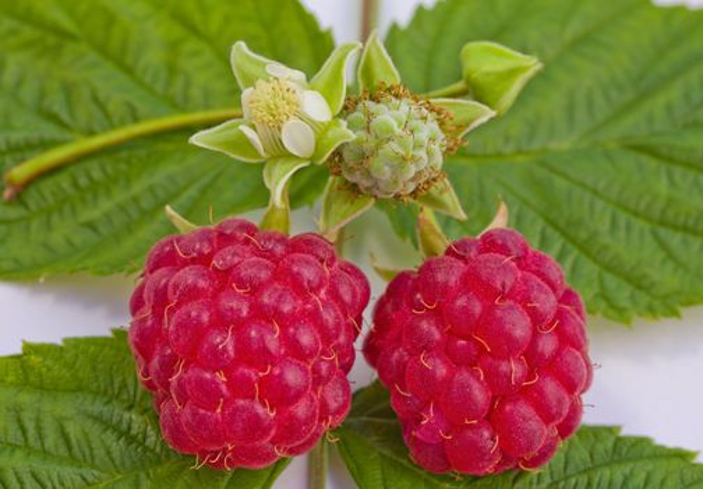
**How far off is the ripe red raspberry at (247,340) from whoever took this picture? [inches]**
5.0 in, roughly.

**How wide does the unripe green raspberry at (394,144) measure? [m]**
0.010 m, roughly.

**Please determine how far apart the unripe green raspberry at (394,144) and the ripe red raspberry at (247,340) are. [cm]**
Roughly 2.1 cm in a straight line.

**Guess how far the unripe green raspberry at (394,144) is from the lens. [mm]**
Somewhere near 135 mm.

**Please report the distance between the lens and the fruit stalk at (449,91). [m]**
Depth: 0.148 m.

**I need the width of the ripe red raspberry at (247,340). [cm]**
2.0 cm or so.

